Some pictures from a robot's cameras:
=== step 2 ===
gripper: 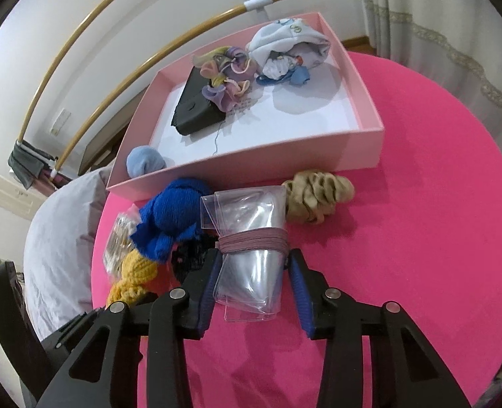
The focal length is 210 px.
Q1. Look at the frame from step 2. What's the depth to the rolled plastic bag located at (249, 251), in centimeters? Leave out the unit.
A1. 11.4

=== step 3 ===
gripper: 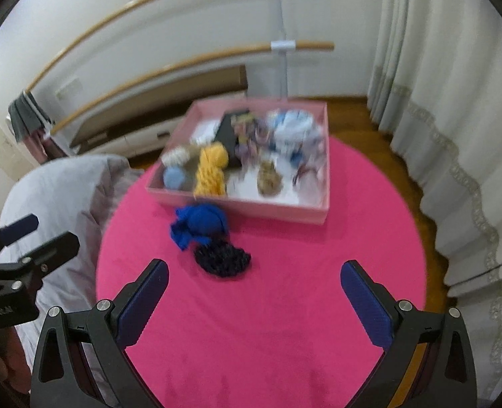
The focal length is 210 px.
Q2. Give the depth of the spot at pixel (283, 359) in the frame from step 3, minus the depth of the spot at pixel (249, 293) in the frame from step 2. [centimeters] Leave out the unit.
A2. 9.7

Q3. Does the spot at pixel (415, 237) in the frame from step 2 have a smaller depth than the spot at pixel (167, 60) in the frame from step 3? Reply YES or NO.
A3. YES

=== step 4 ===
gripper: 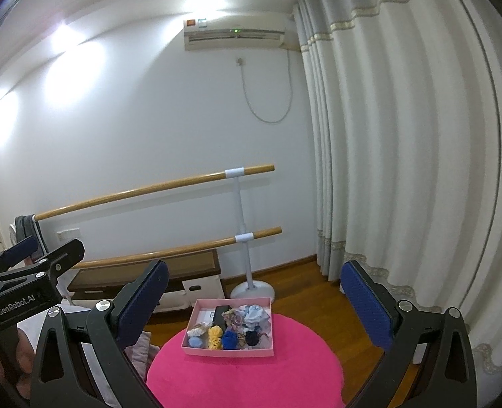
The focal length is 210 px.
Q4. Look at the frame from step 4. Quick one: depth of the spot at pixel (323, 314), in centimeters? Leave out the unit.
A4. 136.4

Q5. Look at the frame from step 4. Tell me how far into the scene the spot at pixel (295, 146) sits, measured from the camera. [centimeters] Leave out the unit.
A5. 156.6

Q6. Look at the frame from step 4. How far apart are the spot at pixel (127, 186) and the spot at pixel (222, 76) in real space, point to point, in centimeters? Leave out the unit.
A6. 107.3

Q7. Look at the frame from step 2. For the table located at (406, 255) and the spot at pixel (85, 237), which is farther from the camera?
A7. spot at pixel (85, 237)

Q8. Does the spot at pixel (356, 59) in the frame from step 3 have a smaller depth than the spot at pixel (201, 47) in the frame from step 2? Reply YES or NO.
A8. NO

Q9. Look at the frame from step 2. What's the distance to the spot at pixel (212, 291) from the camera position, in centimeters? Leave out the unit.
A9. 8.9

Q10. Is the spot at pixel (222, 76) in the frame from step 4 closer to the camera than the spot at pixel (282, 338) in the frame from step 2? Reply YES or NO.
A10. NO

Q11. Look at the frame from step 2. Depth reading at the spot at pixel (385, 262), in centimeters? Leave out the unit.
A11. 11.4

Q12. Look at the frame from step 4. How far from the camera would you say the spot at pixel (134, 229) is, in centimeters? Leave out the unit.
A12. 146.6

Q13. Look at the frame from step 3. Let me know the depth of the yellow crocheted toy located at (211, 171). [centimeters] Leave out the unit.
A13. 30.4

